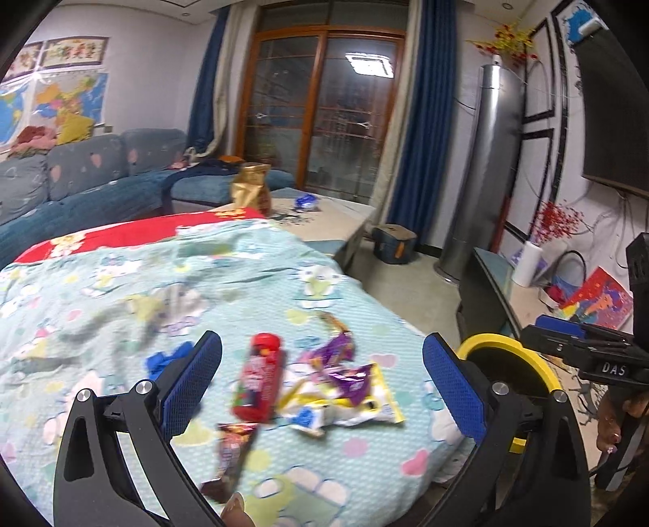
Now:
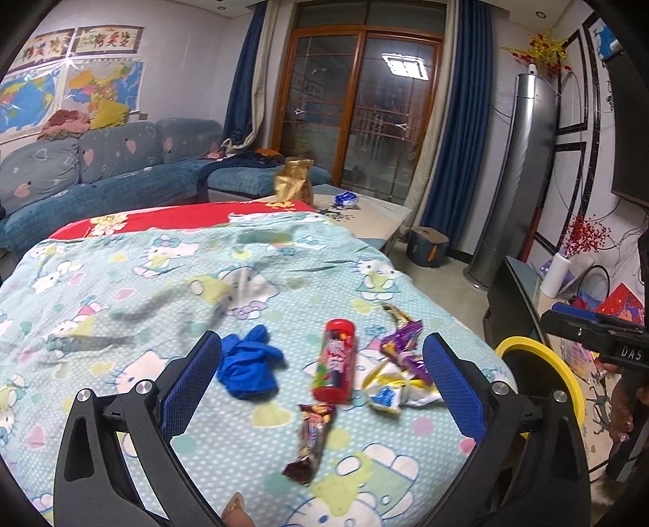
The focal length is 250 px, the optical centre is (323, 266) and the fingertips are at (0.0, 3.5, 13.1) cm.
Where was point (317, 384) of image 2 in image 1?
[235, 403]
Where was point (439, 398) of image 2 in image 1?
[374, 416]
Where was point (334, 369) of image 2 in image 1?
[251, 388]
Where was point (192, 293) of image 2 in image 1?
[128, 312]
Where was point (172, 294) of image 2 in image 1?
[108, 314]
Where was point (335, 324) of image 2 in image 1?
[261, 338]
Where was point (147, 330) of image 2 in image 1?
[90, 350]
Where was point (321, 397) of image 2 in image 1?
[240, 416]
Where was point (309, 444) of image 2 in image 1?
[223, 465]
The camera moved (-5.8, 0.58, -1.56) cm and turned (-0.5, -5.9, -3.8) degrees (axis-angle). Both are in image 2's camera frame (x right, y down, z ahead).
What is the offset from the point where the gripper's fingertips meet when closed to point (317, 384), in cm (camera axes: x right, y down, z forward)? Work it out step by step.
Match in image 1: (235, 403)
Lens distortion: too large to triangulate
Depth by eye ≈ 19.9 cm
Right of the camera ≈ -0.5 cm
Down from the camera ≈ 10.2 cm
From the fingertips = (right, down, depth) - fingertips = (-0.5, 10.2, 19.9) - (0.0, 3.5, 13.1) = (-0.5, 6.7, 6.8) cm
Would the fingertips close on that exact spot? no
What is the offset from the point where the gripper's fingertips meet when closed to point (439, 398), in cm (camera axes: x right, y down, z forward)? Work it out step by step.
Match in image 1: (374, 416)
Lens distortion: too large to triangulate
Depth by eye ≈ 19.1 cm
Right of the camera ≈ 10.9 cm
Down from the camera ≈ 12.3 cm
From the fingertips = (right, down, depth) - fingertips = (10.9, 12.3, 19.1) - (0.0, 3.5, 13.1) = (10.9, 8.8, 6.0) cm
Would the fingertips close on that exact spot? no
